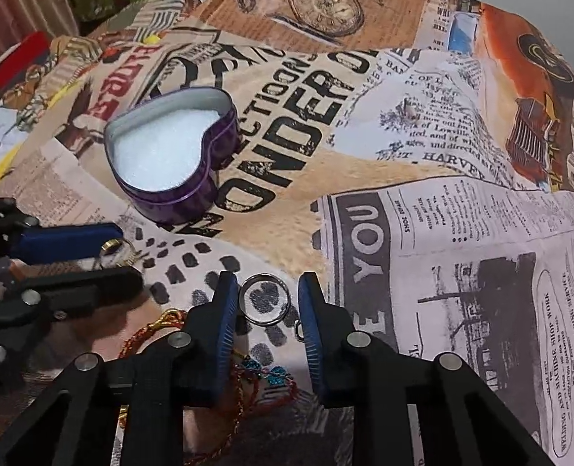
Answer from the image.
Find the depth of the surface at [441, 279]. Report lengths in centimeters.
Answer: Estimated at 14.2 cm.
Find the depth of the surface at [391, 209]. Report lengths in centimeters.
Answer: Estimated at 15.2 cm.
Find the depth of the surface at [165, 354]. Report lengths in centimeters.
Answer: Estimated at 7.1 cm.
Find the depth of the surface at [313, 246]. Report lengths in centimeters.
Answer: Estimated at 13.9 cm.
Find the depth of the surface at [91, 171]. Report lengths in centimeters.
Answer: Estimated at 20.8 cm.
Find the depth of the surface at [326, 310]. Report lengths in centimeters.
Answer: Estimated at 9.7 cm.
